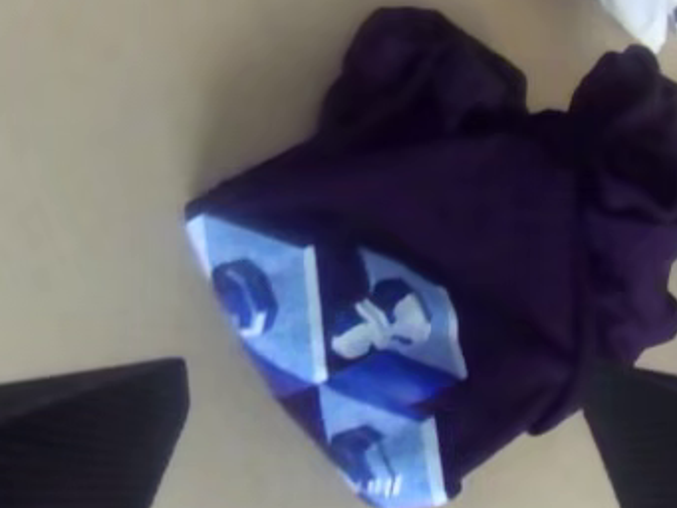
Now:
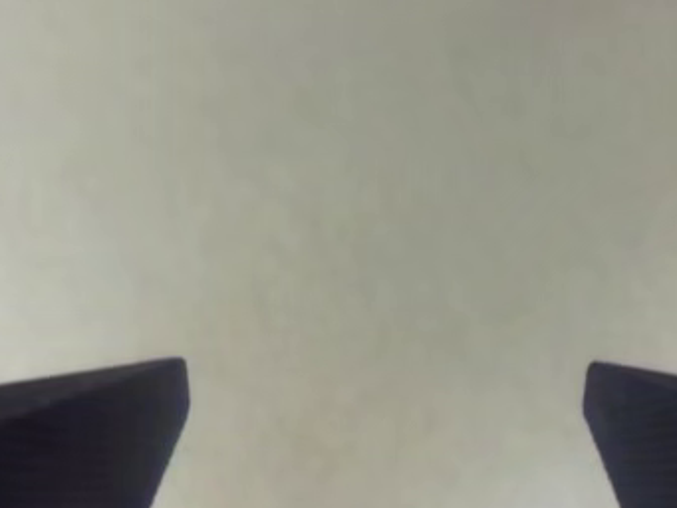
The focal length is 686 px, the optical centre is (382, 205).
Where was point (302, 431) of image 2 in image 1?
out of view
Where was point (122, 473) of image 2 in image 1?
on the gripper
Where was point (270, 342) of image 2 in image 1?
out of view
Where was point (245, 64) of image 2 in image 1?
hidden
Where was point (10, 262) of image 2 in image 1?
out of view
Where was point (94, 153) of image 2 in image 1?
out of view
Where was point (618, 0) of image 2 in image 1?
hidden
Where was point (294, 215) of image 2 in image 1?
out of view
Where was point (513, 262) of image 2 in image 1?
out of view
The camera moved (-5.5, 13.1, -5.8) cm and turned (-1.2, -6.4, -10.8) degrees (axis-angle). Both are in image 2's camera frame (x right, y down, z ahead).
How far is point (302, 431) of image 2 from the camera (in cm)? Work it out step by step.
Same point in image 1: out of view, so can't triangulate
Depth by eye: about 31.1 cm
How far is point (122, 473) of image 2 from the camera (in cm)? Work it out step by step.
Same point in image 1: it moves with the camera, so can't triangulate
Depth by eye: about 8.5 cm
